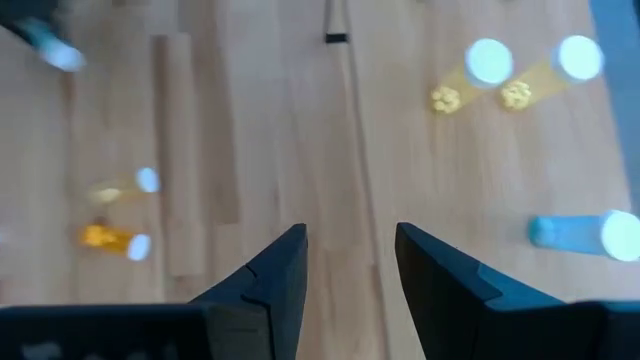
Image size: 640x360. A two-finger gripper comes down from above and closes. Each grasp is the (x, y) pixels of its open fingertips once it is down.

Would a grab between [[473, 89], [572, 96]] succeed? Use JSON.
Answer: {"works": false, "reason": "finger_hits_object"}

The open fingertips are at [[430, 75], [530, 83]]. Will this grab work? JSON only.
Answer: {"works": false, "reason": "blocked"}

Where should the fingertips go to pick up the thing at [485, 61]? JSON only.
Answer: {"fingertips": [[438, 55], [488, 112]]}

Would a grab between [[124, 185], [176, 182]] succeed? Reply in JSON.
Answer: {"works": true}

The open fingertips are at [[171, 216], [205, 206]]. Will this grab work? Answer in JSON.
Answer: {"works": false, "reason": "misses"}

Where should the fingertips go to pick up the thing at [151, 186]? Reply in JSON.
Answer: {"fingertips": [[135, 183], [165, 177]]}

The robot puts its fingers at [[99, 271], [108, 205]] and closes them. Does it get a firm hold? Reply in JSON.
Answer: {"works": true}

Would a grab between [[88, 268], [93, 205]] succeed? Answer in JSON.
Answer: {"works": true}

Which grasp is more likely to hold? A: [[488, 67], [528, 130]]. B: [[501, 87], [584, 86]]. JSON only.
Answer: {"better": "B", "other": "slips"}

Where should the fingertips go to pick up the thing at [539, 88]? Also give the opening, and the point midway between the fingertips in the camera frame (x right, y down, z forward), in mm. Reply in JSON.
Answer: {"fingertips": [[523, 48], [562, 110]], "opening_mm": 48, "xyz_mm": [141, -66, 211]}

